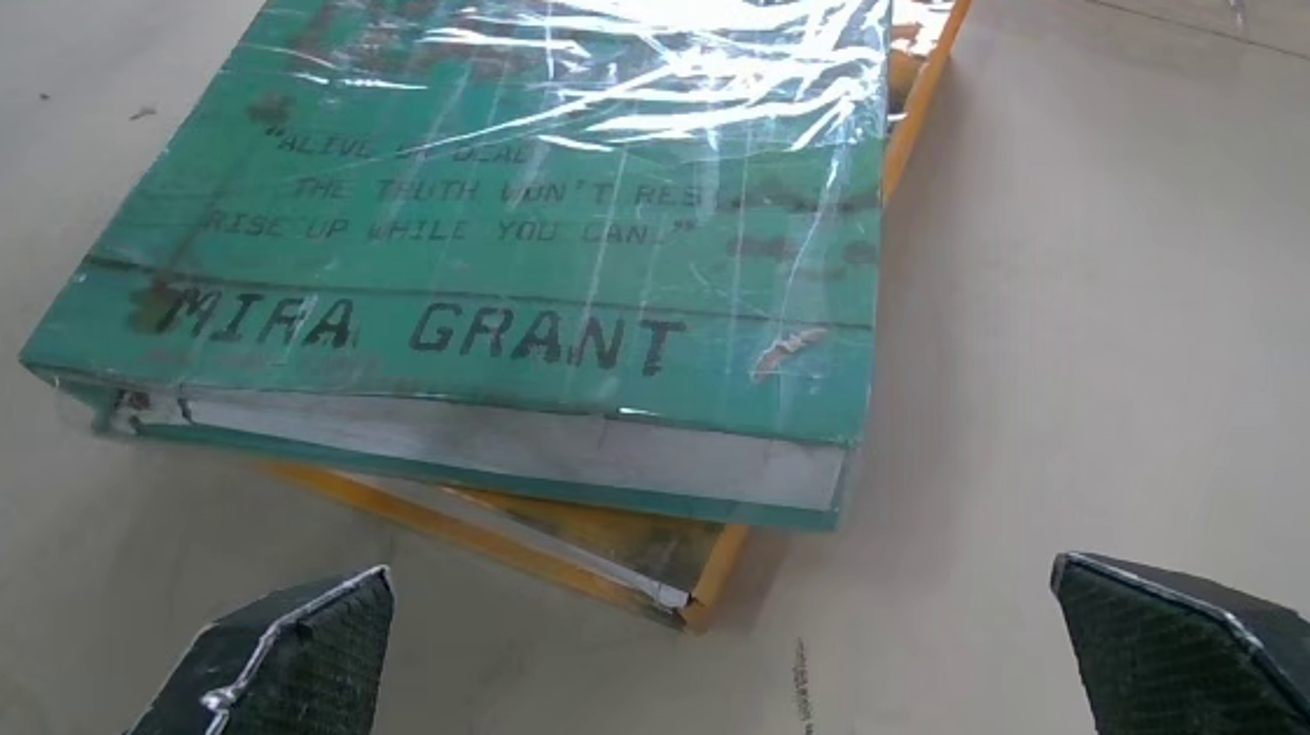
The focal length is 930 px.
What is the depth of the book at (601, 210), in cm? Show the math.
True span ≈ 16.6 cm
Edges: (144, 177), (878, 230)
Apparent span = √((878 − 144)² + (230 − 177)²) = 736 px
Depth = focal length × true span / apparent span = 930 × 16.6 / 736 = 21.0 cm
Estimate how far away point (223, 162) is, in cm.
21.4
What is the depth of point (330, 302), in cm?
18.9
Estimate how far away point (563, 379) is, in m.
0.17
